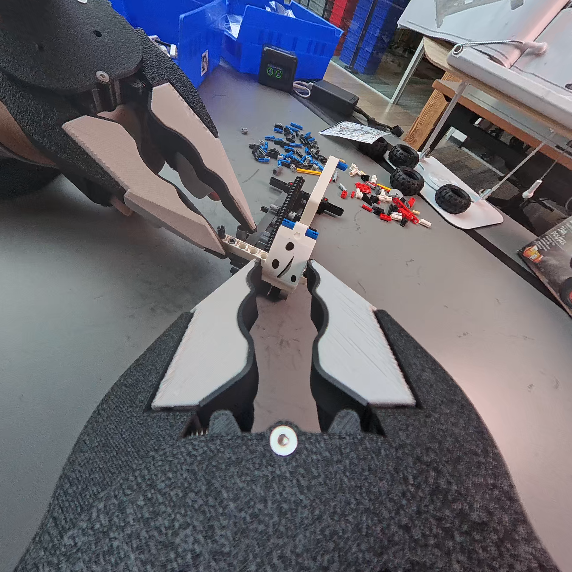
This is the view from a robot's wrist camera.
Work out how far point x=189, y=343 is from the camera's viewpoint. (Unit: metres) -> The camera is separated from point x=189, y=343 by 0.080 m.
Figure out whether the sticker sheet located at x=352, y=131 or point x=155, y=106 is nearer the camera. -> Measured from the camera, the closer of point x=155, y=106 and the sticker sheet located at x=352, y=131 is point x=155, y=106.
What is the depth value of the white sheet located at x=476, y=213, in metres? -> The white sheet located at x=476, y=213 lies at roughly 0.430 m from the camera.
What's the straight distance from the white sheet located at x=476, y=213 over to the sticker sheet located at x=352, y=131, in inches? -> A straight line from the white sheet located at x=476, y=213 to the sticker sheet located at x=352, y=131 would be 10.6 in long.
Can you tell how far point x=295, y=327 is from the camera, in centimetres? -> Seen from the camera, point x=295, y=327 lies at a depth of 21.0 cm.
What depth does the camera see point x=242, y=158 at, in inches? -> Point x=242, y=158 is at a depth of 13.3 in.
